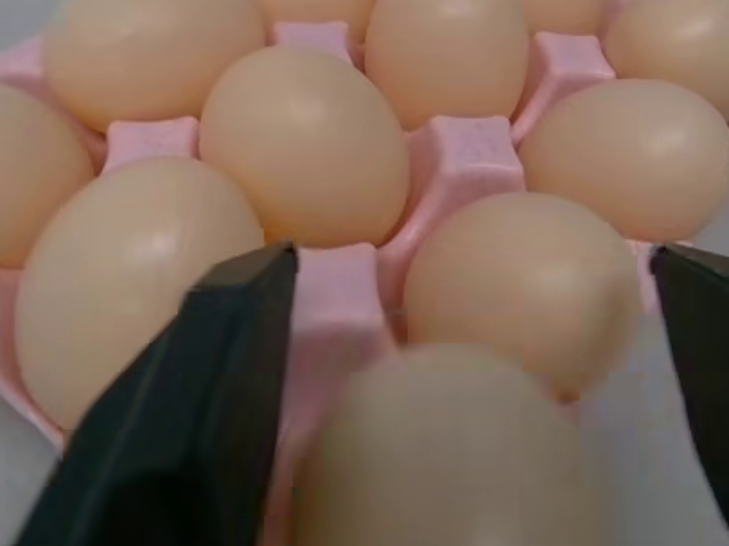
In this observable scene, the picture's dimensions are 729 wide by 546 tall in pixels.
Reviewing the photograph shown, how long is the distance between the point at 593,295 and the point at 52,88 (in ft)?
0.357

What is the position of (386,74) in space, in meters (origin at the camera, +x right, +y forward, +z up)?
(0.005, 0.154, 0.044)

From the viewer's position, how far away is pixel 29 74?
0.140 metres

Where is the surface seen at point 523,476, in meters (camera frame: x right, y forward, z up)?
(0.019, 0.084, -0.024)

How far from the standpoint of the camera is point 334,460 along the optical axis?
9.3 centimetres

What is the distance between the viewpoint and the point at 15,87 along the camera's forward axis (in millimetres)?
139

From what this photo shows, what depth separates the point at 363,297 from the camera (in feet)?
0.397

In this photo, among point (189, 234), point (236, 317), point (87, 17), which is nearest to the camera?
point (236, 317)

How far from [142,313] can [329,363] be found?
0.105 ft

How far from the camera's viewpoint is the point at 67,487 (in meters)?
0.065

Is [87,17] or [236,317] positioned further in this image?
[87,17]

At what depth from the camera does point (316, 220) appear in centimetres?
12.7

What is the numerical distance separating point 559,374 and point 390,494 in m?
0.044

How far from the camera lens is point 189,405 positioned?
0.223 feet

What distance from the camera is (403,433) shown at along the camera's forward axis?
0.291ft

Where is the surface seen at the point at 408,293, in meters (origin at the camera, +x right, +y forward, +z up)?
(0.008, 0.129, -0.004)

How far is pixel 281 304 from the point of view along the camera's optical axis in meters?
0.105

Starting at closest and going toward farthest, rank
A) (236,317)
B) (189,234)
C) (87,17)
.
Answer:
(236,317), (189,234), (87,17)

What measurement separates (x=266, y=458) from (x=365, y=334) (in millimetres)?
37

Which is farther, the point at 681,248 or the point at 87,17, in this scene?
the point at 87,17

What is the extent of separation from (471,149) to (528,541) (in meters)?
0.083

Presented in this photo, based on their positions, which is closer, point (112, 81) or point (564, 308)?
point (564, 308)

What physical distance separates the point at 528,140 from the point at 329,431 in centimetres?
8.2
